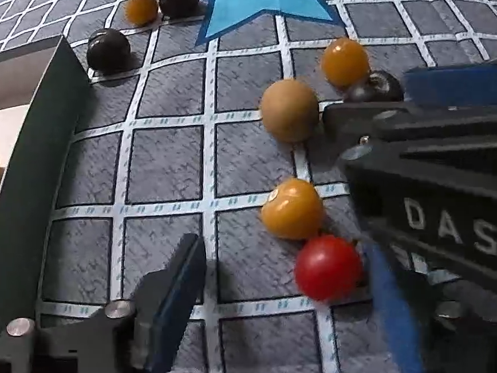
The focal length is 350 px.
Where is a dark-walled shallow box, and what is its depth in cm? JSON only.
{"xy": [12, 171], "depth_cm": 11.2}
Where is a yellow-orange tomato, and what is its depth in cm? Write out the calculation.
Position in the image: (293, 209)
Edges: (270, 195), (322, 228)
Size in pixels = √((322 - 270)² + (228 - 195)²) = 62 px
Actual size ≈ 2.1 cm
Distance from the camera = focal length × actual size / size in pixels = 350 × 2.1 / 62 = 11.9 cm
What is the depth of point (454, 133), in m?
0.068
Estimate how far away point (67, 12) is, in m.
0.233
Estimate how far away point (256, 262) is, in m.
0.125
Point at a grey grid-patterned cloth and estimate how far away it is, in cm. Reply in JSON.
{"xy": [167, 159], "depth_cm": 15.0}
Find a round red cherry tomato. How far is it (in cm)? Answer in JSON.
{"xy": [328, 268], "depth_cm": 10.6}
